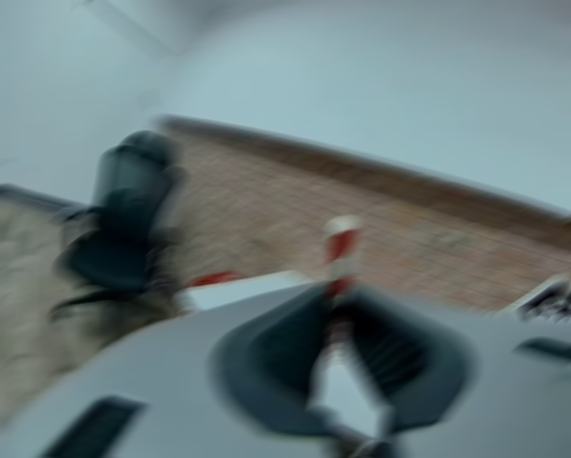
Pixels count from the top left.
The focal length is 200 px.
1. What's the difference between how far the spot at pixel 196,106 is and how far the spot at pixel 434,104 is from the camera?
That's about 1.03 meters.
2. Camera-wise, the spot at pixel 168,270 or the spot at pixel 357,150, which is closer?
The spot at pixel 357,150, by the look of it.
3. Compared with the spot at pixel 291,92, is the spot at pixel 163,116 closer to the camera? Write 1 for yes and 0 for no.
0
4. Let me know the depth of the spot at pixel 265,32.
1.29 meters, roughly.
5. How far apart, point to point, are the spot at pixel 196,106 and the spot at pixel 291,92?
1.09 meters
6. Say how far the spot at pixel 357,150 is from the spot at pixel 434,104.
My estimate is 0.43 meters.
